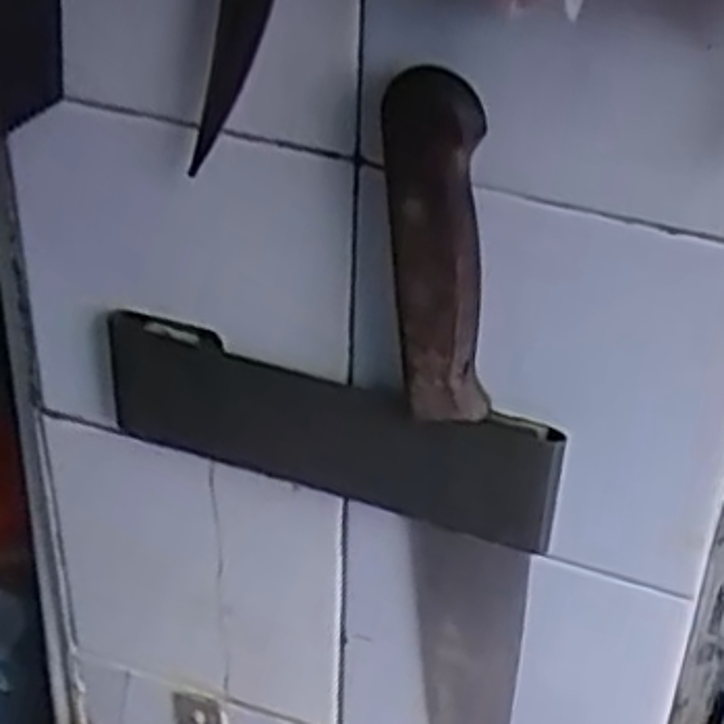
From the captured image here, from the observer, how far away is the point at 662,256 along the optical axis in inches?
16.07

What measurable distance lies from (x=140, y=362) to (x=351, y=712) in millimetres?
203

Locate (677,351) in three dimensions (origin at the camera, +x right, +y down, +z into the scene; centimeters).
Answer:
(11.3, -0.4, 42.7)

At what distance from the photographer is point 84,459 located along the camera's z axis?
0.567 m

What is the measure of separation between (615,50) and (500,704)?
11.91 inches

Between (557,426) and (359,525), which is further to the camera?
(359,525)

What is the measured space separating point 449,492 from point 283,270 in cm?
10.8

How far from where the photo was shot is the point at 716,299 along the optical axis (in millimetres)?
410

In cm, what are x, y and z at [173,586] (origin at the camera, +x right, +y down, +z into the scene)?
(-9.0, 10.8, 58.0)

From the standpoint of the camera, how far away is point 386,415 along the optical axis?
1.545 ft

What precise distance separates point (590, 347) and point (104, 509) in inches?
10.12

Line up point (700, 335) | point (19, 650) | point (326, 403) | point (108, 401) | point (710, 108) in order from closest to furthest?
point (710, 108)
point (700, 335)
point (326, 403)
point (108, 401)
point (19, 650)

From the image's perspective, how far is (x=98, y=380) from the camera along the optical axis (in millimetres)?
538

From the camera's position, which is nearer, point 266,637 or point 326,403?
point 326,403

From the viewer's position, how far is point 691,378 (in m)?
0.430

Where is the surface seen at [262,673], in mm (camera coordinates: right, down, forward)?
(-49, 152, 586)

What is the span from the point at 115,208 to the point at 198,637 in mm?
221

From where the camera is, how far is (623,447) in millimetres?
454

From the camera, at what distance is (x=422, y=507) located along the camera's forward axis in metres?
0.490

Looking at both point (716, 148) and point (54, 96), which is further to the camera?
point (54, 96)

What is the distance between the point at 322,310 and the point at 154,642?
230 mm

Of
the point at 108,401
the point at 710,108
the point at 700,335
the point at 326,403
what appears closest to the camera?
the point at 710,108

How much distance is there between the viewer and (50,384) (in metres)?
0.552
